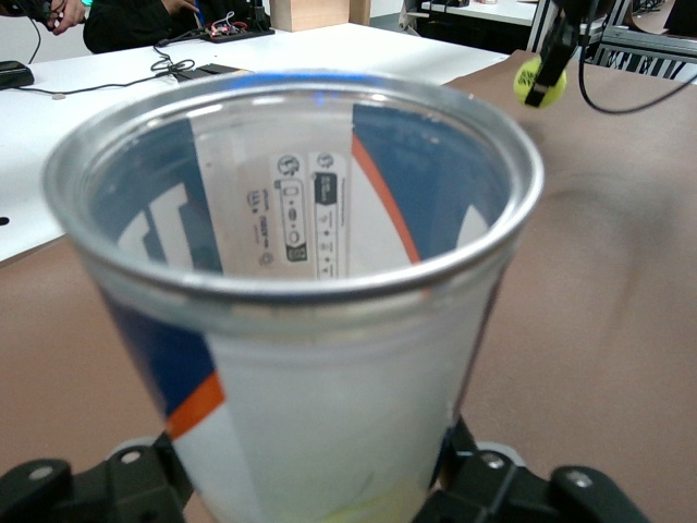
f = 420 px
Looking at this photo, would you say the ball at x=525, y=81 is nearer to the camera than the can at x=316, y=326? No.
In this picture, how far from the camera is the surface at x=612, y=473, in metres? 0.241 metres.
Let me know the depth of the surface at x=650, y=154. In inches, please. 24.0 inches.
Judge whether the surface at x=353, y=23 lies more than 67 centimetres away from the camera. Yes.
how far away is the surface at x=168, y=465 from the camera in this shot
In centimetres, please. 11.7 centimetres.
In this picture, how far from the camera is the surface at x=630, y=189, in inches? 20.5 inches.
